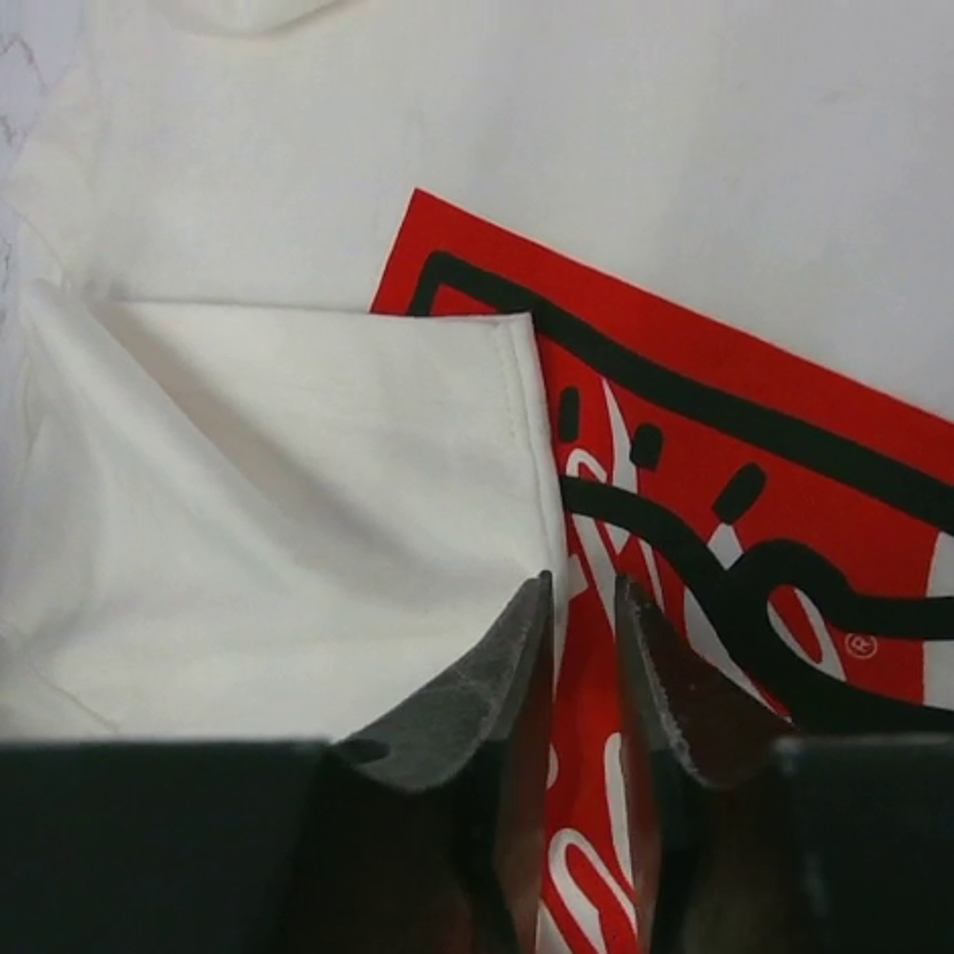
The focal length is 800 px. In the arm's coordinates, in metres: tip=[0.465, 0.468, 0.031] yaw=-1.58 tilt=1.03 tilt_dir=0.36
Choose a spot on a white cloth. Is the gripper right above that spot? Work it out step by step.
White cloth: pixel (260, 516)
Spot straight below the gripper: (603, 596)
Error right in the picture ≈ -0.090 m
Error up in the picture ≈ 0.017 m
Picture right, in the arm's axes = (cos(yaw), sin(yaw)) = (cos(-1.58), sin(-1.58)) = (-0.009, -1.000)
Picture up, in the arm's axes = (-sin(yaw), cos(yaw)) = (1.000, -0.009)
Move = error right × picture right + error up × picture up = -0.090 × (-0.009, -1.000) + 0.017 × (1.000, -0.009) = (0.018, 0.090) m
New position = tip + move = (0.465, 0.468) + (0.018, 0.090) = (0.483, 0.558) m
Distance to move = √(0.018² + 0.090²) = 0.092 m
Lined up (within 0.02 m)? 0.092 ≥ 0.02, so no
